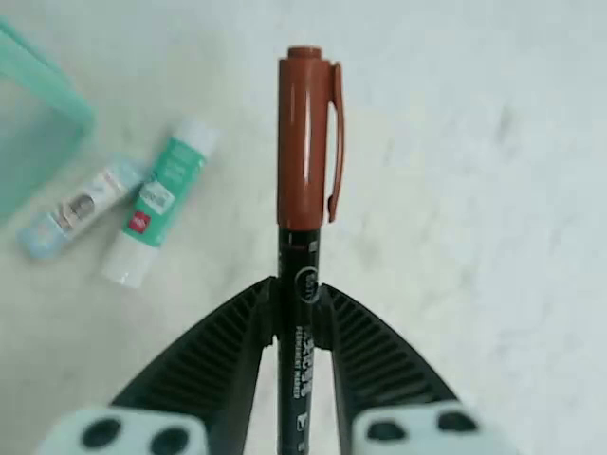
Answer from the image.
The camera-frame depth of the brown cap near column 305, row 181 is 11.2 centimeters.
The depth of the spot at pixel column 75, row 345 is 20.8 centimeters.
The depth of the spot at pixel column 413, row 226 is 22.4 centimeters.
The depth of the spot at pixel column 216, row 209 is 21.6 centimeters.
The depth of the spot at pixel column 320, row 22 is 21.9 centimeters.
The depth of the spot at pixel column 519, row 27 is 22.7 centimeters.
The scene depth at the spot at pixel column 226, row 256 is 21.6 centimeters.
